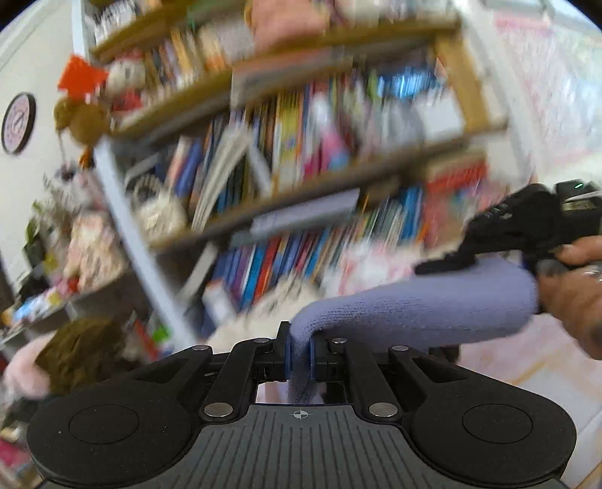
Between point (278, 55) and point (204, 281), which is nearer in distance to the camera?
point (278, 55)

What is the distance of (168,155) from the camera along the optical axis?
0.558 m

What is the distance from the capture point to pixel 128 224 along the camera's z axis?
1.766 ft

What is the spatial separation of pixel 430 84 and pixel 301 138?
0.319 m

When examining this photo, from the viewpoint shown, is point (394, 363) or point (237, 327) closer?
point (394, 363)

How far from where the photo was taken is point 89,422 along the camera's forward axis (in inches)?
1.71

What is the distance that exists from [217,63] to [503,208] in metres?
0.677

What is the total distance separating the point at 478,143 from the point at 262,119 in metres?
0.556

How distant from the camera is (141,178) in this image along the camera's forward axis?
54.4cm

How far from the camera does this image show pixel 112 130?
491 millimetres

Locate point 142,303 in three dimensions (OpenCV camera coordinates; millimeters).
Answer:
(-530, 148, 822)

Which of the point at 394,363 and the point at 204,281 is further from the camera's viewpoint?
the point at 204,281

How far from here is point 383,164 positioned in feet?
1.768

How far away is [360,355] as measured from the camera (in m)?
0.088

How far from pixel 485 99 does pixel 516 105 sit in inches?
3.36

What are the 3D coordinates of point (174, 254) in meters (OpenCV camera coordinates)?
(-0.333, -0.012, 0.682)

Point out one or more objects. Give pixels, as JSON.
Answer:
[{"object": "sock", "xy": [414, 312]}]

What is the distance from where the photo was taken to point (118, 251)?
572 millimetres
